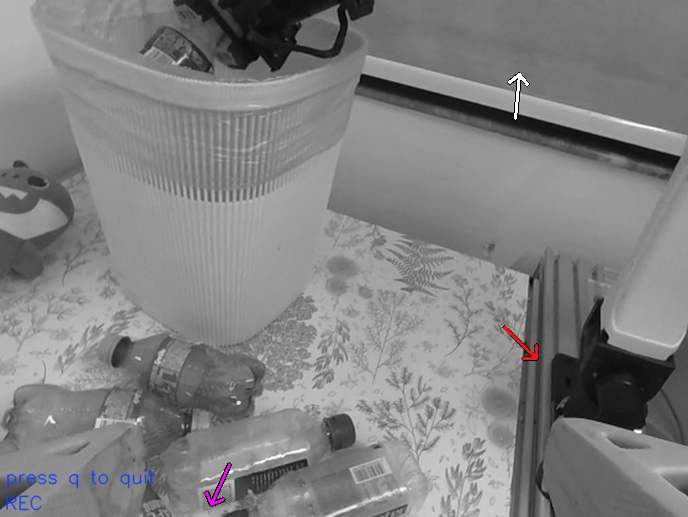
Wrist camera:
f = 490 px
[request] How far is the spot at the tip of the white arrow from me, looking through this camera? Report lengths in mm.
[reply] Estimated at 687 millimeters.
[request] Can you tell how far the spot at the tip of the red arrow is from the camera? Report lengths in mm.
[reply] Estimated at 594 millimeters.
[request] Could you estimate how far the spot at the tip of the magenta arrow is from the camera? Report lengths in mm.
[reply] Approximately 375 millimeters.
